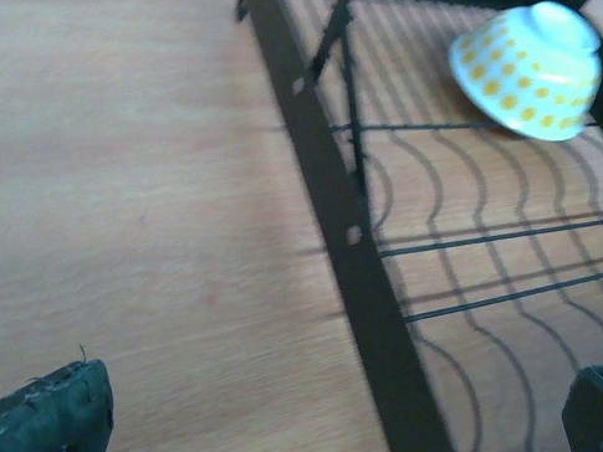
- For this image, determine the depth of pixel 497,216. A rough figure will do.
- Depth: 32 centimeters.
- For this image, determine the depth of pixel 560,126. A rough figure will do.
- Depth: 35 centimeters.
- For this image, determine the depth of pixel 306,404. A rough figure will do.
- Depth: 23 centimeters.
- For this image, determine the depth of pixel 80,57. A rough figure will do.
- Depth: 31 centimeters.
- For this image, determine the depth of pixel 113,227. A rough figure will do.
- Depth: 25 centimeters.
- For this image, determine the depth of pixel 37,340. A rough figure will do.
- Depth: 21 centimeters.
